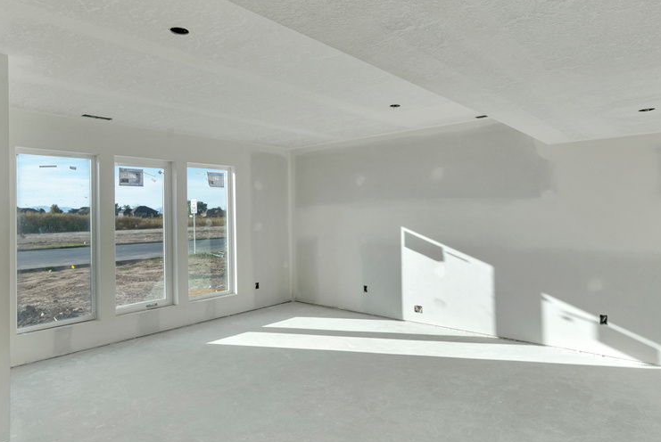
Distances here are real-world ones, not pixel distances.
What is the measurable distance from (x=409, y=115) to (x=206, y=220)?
3.18 meters

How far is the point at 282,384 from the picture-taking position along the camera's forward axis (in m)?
3.71

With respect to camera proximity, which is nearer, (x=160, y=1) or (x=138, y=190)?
(x=160, y=1)

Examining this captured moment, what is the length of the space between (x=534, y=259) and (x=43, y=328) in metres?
5.24

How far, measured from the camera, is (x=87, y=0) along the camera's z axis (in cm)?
208

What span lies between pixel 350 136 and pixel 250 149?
157 cm

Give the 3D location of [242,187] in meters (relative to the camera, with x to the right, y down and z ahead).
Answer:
(-1.30, -0.50, 6.39)

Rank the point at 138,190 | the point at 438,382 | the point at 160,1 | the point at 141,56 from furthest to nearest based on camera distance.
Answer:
the point at 138,190
the point at 438,382
the point at 141,56
the point at 160,1

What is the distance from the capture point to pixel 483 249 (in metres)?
5.03

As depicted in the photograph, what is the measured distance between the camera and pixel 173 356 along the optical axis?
4.50m

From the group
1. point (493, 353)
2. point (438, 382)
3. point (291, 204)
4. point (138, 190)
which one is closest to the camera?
point (438, 382)

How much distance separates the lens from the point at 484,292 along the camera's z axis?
5033 millimetres

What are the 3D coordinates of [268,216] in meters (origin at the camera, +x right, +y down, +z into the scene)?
(-0.96, -0.09, 6.81)

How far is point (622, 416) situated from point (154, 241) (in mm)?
5113

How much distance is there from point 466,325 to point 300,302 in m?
2.86

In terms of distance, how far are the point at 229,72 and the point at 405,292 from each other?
3.82m

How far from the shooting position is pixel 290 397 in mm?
3449

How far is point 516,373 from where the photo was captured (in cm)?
379

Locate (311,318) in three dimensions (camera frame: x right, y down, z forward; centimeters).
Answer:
(-25, 135, 601)

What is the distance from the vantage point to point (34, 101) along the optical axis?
13.1 feet

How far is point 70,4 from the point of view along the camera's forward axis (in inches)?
83.6

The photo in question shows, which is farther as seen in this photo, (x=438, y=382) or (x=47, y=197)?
(x=47, y=197)
